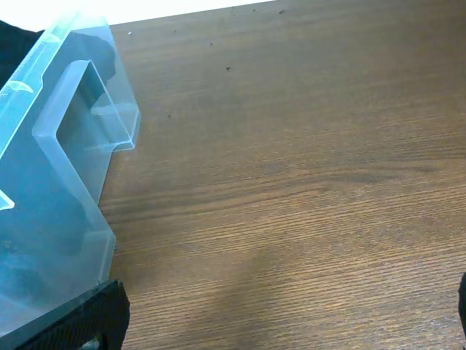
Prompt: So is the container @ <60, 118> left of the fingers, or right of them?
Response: left

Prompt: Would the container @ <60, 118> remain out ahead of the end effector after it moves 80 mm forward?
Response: Yes.

